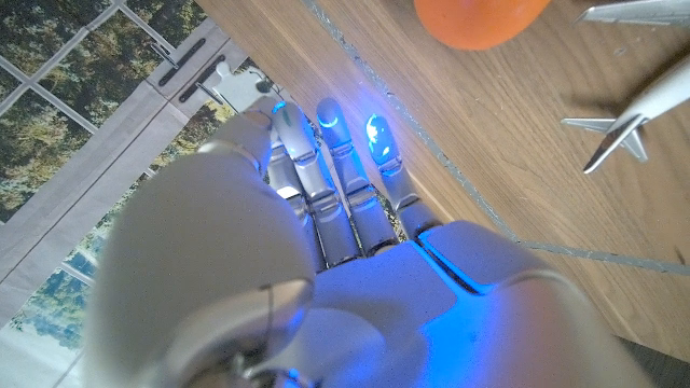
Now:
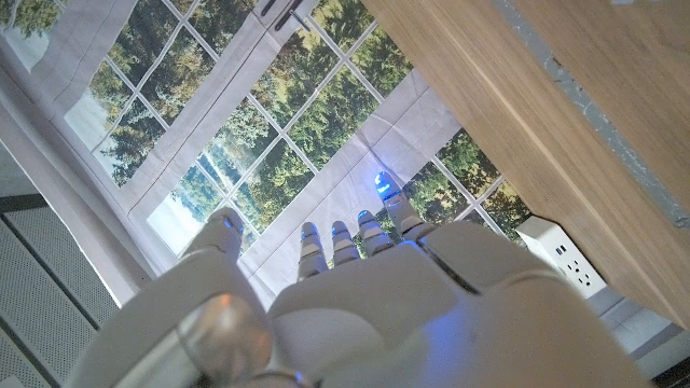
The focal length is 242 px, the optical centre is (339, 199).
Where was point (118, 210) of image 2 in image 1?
out of view
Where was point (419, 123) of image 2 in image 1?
hidden
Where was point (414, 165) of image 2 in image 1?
hidden
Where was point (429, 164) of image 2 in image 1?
hidden
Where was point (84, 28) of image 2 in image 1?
out of view
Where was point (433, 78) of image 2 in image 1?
hidden
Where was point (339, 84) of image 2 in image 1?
hidden
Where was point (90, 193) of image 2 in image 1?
out of view
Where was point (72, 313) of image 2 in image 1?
out of view
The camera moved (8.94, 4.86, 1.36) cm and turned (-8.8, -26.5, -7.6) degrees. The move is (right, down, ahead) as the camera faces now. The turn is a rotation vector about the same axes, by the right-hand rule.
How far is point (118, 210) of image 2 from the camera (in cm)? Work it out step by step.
Match in image 1: out of view, so can't triangulate
Depth ≈ 57.2 cm
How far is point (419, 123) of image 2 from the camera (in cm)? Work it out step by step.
Match in image 1: hidden, so can't triangulate
Depth ≈ 50.3 cm
